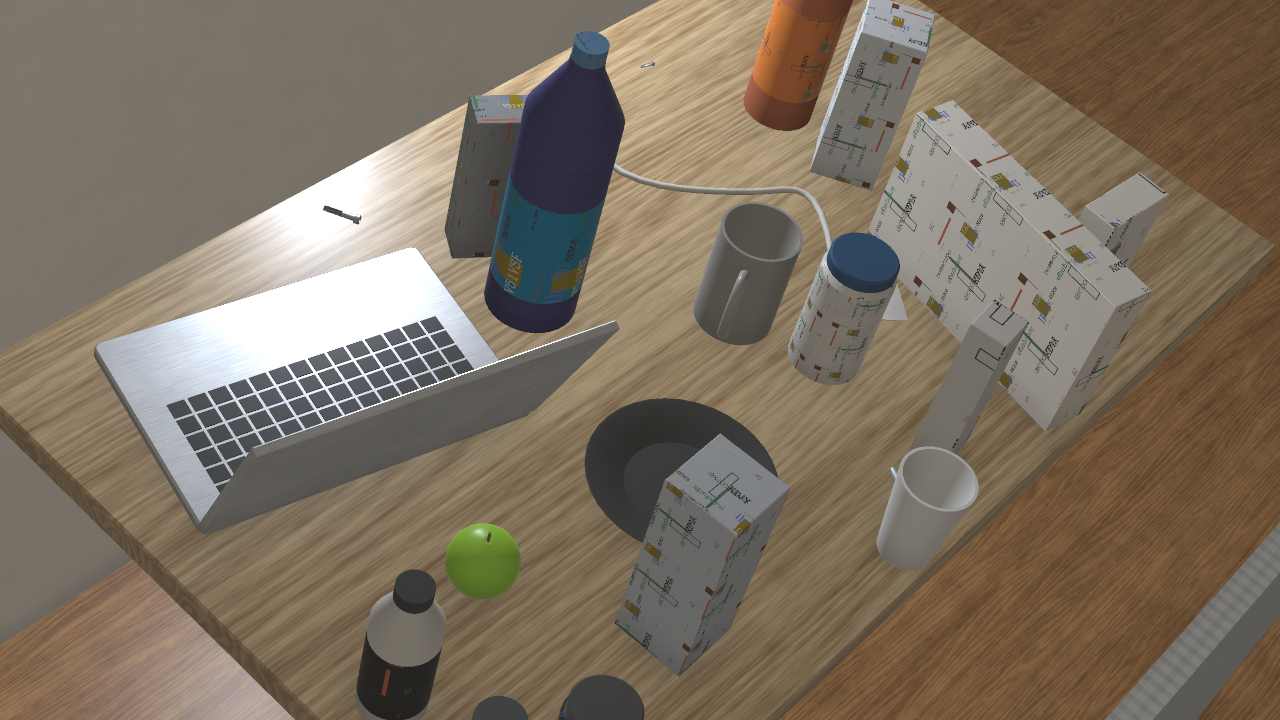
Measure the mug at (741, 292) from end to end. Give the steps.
Real size ≈ 13.8 cm
Edges: (725, 342), (770, 205)
Size in the image = √((770 - 725)² + (342 - 205)²) = 144 px
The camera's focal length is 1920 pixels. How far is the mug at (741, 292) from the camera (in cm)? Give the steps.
Depth = focal length × real size / size in the image = 1920 × 13.8 / 144 = 184.0 cm
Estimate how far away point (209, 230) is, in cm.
198.7
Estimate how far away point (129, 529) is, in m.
1.549
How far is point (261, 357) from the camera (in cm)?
168.2
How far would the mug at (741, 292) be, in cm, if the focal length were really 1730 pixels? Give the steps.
Depth = focal length × real size / size in the image = 1730 × 13.8 / 144 = 165.8 cm
